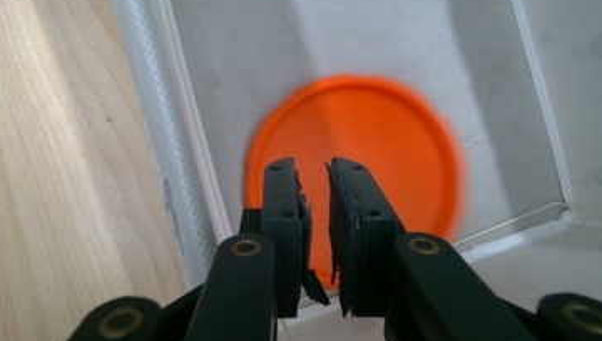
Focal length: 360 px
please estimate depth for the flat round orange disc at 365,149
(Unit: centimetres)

27.5 centimetres

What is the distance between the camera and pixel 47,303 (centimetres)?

24.0 centimetres

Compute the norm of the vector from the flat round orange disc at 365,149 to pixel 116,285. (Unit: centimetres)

20.3 centimetres

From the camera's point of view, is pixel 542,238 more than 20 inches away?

No

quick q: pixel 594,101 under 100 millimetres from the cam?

No

